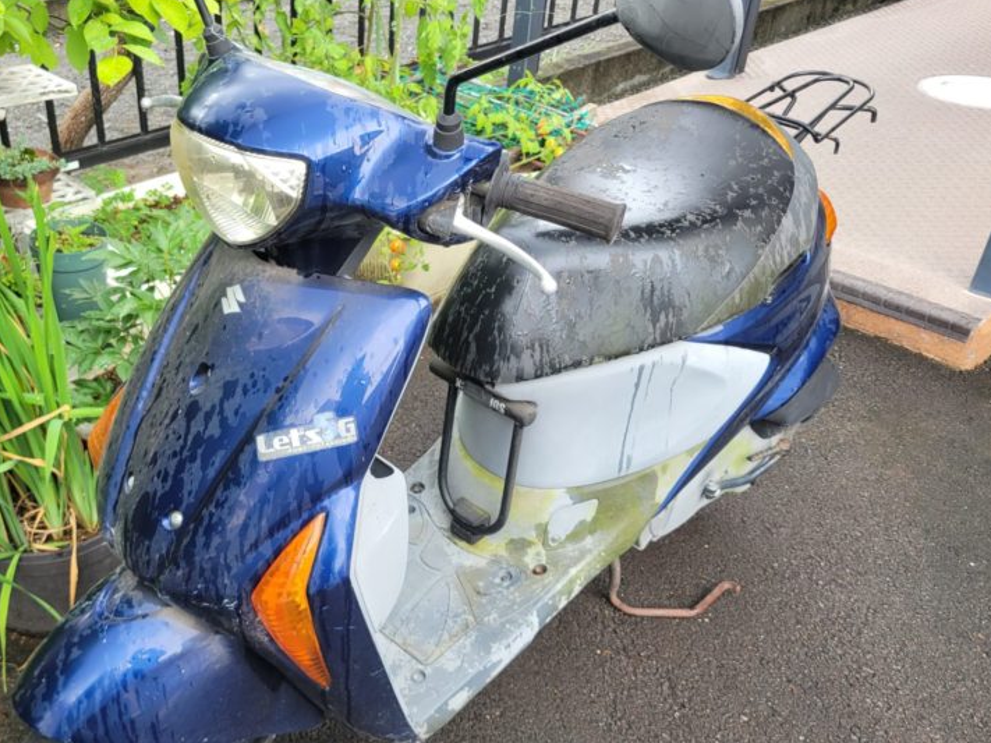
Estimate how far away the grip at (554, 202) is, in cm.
90.6
